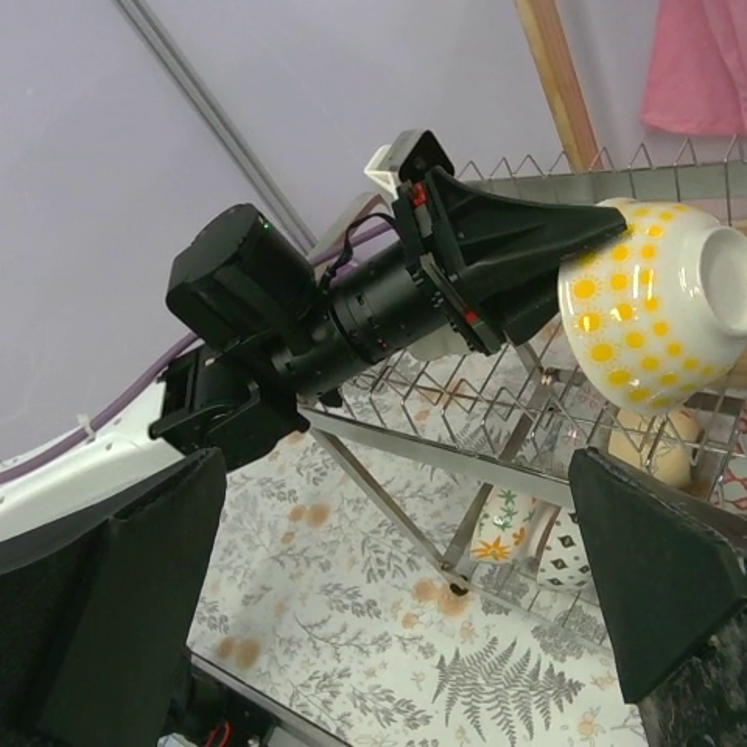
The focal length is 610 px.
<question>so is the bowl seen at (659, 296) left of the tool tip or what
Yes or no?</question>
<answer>No.</answer>
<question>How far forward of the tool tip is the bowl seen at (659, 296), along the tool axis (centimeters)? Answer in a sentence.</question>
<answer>Looking down the gripper's axis, the fingertips are behind the bowl seen at (659, 296) by 13.1 centimeters.</answer>
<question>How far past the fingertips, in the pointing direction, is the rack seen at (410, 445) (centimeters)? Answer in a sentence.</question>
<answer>The axial distance from the jaws to the rack seen at (410, 445) is 13.3 centimeters.</answer>
